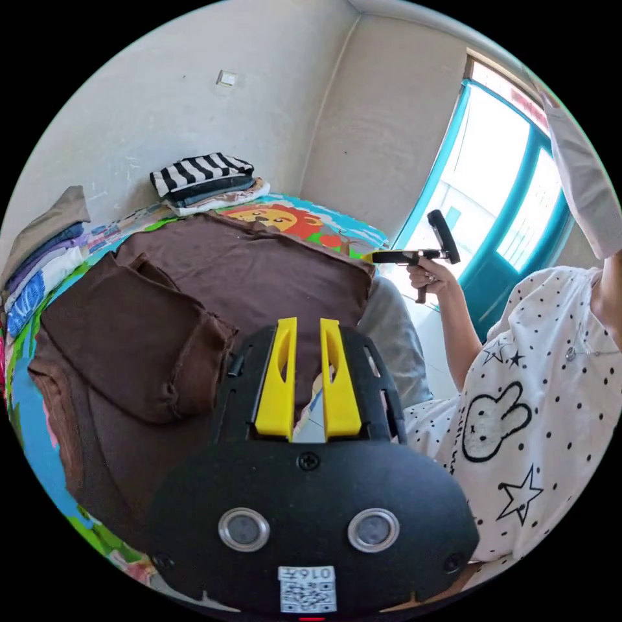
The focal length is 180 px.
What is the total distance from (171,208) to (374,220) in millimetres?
1895

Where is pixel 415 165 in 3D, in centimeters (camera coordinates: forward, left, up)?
(122.7, -97.9, 145.3)

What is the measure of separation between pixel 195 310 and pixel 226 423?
27.6 cm

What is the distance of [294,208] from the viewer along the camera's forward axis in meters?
0.840

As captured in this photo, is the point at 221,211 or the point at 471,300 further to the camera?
the point at 471,300

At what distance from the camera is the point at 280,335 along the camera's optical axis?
103 mm

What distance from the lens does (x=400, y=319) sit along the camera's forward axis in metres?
0.516

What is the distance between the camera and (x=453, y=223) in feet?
4.853

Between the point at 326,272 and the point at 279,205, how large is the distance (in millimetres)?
634

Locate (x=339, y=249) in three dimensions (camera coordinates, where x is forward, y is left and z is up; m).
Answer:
(0.599, -0.085, 0.229)

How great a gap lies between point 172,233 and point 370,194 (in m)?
1.898

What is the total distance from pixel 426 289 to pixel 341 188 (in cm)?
194.0

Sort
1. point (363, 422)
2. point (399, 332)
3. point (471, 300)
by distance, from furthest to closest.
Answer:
point (471, 300) > point (399, 332) > point (363, 422)

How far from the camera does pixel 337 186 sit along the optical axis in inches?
68.19

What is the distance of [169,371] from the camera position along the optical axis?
20.1 centimetres

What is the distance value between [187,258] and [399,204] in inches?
77.85

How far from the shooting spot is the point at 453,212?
1400 mm

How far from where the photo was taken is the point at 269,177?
142.4 centimetres

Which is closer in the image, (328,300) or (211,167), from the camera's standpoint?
(328,300)

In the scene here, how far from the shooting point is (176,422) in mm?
171

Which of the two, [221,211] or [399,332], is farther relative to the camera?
[221,211]

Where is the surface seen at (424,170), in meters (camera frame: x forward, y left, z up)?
(1.219, -1.066, 1.402)

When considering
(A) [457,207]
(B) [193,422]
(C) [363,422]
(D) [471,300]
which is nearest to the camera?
(C) [363,422]
